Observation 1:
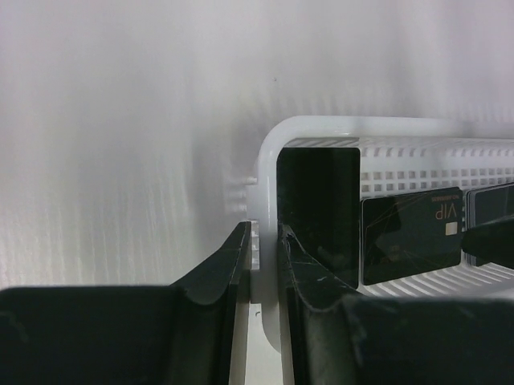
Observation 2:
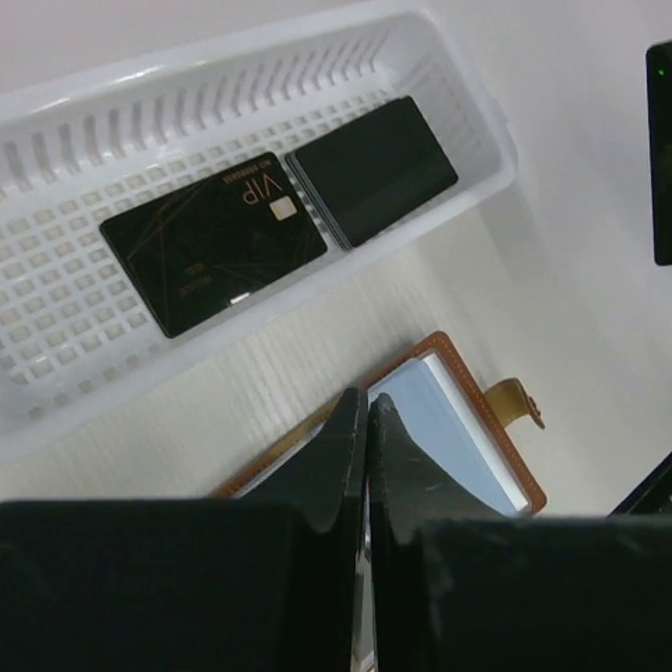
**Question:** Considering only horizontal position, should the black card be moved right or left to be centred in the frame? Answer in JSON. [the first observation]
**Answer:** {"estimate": "left"}

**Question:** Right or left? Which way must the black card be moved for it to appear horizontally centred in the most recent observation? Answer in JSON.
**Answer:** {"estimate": "right"}

